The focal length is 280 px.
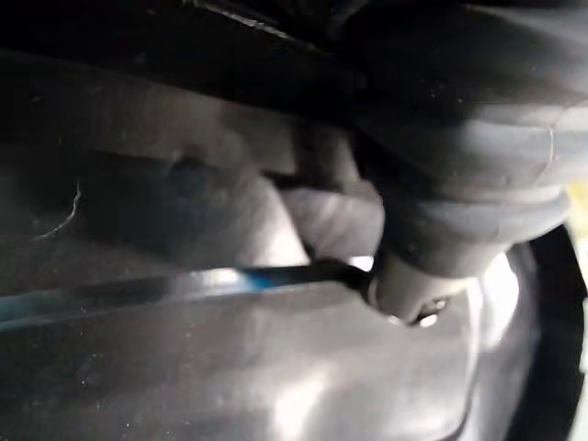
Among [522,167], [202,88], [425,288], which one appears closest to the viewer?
[522,167]

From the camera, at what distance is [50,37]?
8.2cm

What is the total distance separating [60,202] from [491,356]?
0.695 feet

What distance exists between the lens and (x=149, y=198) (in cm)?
9.5

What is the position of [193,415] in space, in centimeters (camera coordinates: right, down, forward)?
(-3.7, 6.3, 9.4)

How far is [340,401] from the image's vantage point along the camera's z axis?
4.53 inches

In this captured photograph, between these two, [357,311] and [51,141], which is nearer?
[51,141]

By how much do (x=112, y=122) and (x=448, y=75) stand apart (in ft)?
0.32

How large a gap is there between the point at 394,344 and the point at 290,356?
0.170ft

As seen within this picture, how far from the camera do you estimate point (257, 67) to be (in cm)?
10.3

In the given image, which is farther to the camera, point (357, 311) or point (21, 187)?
point (357, 311)

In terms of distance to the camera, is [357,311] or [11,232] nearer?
[11,232]

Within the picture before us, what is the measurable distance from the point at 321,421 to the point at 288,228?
78mm

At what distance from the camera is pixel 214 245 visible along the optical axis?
0.335ft

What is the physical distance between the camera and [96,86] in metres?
0.09

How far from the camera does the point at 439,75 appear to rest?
47 mm

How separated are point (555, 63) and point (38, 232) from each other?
125 mm

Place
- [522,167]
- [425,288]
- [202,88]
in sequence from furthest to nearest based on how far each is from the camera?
[202,88], [425,288], [522,167]

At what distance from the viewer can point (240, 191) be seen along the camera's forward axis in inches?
4.22

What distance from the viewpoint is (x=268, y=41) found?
0.10 metres

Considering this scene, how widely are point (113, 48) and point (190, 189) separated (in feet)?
0.16

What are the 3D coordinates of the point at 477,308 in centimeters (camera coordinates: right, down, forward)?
(9.9, 4.4, 15.7)

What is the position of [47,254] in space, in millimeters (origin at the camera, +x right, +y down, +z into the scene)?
(-76, 7, 83)
